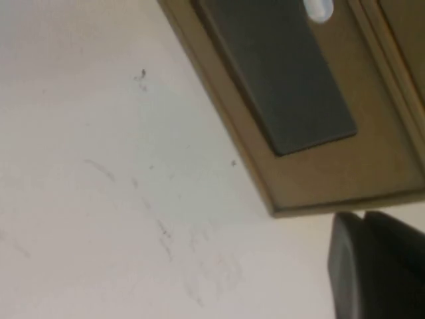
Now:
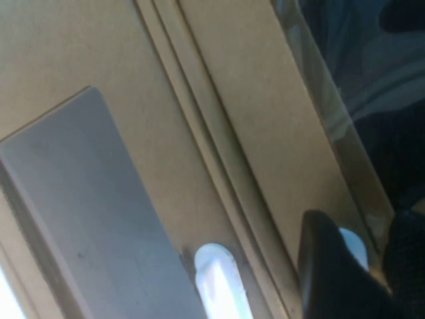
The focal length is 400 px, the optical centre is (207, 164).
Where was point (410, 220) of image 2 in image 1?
on the gripper
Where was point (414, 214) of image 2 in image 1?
on the gripper
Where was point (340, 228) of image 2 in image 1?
on the gripper
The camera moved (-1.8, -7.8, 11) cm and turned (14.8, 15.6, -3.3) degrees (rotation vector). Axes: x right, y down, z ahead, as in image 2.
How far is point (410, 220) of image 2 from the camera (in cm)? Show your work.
Same point in image 1: it moves with the camera, so can't triangulate
Depth ≈ 10.7 cm
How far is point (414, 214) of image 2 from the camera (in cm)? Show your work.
Same point in image 1: it moves with the camera, so can't triangulate
Depth ≈ 11.1 cm
